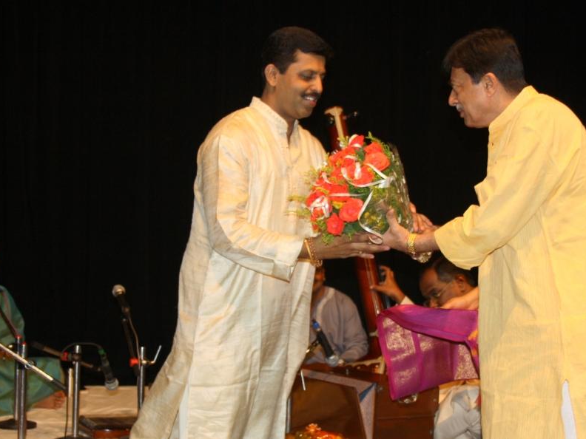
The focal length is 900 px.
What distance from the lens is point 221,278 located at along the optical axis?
127 inches

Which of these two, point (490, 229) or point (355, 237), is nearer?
point (490, 229)

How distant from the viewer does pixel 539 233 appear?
2.48 m

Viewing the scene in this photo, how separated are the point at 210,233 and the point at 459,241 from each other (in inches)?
38.8

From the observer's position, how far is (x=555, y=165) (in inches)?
96.1

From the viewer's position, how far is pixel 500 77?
2678 millimetres

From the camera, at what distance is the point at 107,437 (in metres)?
5.05

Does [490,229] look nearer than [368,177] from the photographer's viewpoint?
Yes

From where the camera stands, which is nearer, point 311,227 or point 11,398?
point 311,227

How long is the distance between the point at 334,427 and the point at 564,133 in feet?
8.78

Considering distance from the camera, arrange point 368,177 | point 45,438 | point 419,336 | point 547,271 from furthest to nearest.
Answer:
point 45,438, point 419,336, point 368,177, point 547,271

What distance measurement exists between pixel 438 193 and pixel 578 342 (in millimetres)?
4526

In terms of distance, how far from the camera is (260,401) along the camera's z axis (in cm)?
332

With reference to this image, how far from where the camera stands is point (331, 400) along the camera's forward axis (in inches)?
187

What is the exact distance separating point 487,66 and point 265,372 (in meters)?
1.38

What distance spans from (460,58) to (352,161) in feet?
1.56

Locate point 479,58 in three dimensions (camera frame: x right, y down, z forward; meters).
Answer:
(0.55, -0.48, 2.69)

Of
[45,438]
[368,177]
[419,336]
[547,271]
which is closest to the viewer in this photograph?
[547,271]

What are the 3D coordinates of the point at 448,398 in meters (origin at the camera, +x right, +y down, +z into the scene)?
(0.80, 0.92, 4.64)

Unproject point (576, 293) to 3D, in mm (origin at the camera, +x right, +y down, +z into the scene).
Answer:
(759, 199, 2418)

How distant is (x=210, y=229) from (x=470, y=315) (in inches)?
48.0

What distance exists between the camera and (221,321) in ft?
10.4

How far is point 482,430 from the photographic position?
2.56 metres
